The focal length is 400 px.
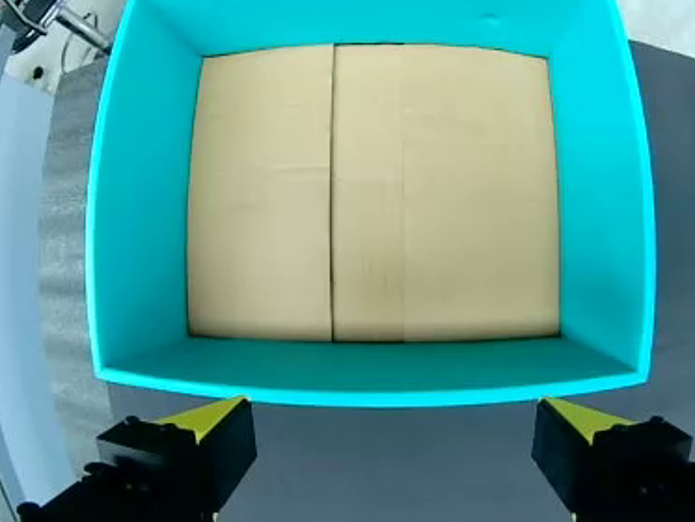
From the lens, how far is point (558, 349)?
0.909ft

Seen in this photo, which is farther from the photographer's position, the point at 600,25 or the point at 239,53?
the point at 239,53

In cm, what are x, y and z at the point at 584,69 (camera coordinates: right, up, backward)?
(18.5, 15.5, -24.7)

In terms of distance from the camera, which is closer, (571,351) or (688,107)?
(571,351)

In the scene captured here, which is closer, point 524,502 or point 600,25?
point 600,25

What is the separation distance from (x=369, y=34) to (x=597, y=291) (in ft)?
0.981

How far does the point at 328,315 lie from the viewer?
346 mm

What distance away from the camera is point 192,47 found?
0.334 m

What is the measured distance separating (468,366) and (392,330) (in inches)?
3.78

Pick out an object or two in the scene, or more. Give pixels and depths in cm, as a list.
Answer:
- cardboard floor [369,192]: 34.2 cm

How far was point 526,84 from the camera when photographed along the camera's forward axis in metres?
0.323

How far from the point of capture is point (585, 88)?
250mm

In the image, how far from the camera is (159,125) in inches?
11.88

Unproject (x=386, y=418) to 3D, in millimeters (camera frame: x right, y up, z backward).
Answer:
(34, -147, -346)

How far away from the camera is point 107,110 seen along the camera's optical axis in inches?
9.10

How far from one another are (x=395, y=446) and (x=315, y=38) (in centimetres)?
39.6

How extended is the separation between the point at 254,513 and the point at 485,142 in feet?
1.489

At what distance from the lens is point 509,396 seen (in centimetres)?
20.0
